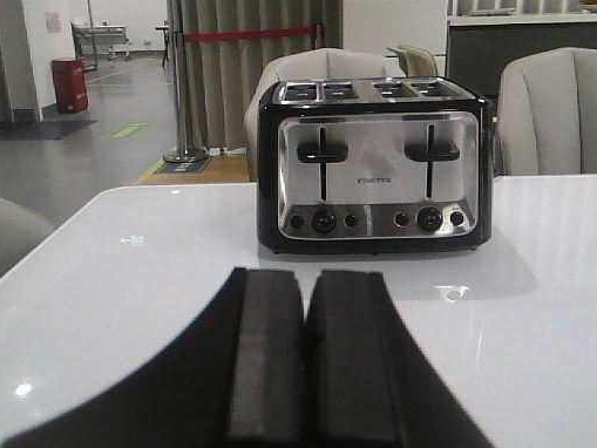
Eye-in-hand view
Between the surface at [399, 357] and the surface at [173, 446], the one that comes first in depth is the surface at [173, 446].
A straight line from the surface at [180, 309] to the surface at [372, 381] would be 50.2 cm long.
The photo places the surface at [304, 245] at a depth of 64.0 cm.
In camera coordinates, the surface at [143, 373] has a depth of 8.0 cm.
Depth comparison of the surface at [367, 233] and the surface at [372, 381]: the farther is the surface at [367, 233].
